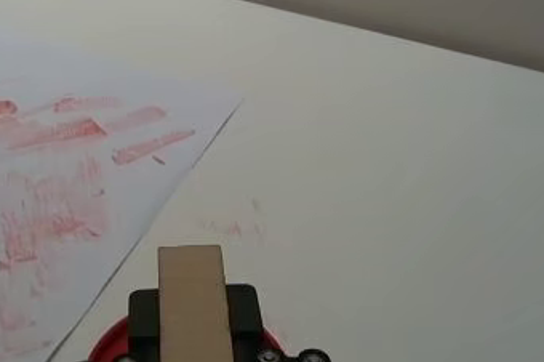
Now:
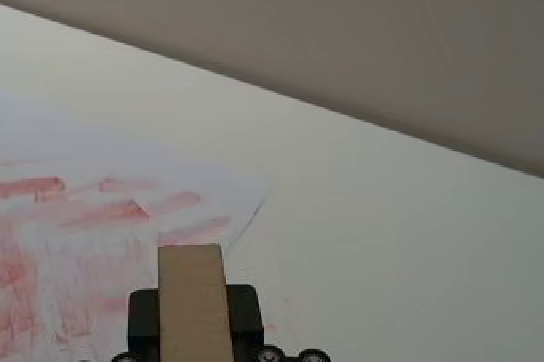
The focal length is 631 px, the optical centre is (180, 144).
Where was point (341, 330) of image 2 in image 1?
[316, 240]
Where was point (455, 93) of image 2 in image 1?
out of view
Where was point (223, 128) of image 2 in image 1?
[192, 41]
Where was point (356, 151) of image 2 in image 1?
[338, 55]
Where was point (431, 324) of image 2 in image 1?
[417, 228]
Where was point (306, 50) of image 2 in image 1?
out of view
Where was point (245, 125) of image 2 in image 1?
[217, 37]
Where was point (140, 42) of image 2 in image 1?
out of view
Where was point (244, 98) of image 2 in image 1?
[216, 10]
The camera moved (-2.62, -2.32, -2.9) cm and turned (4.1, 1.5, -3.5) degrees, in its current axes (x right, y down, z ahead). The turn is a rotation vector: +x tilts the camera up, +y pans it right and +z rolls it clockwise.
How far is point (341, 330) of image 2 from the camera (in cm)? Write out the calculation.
Same point in image 1: (316, 240)
Lens distortion: small
Corrected for the turn = (316, 240) rotated by (-4.1, -1.5, 3.5) degrees = (293, 294)
Parallax in x = 293 - 341 = -48 px
Pixels from centre = 293 - 180 = 113 px
Depth = (focal length × move right - pixels from centre × move ahead) / parallax = (631 × (-2.62) - 113 × (-2.9)) / (-48) = (-1653.22 - (-327.7)) / (-48) = -1325.52 / (-48) = 27.6 cm
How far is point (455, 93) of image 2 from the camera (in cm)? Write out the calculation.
Same point in image 1: out of view, so can't triangulate
Estimated depth ≈ 39.4 cm
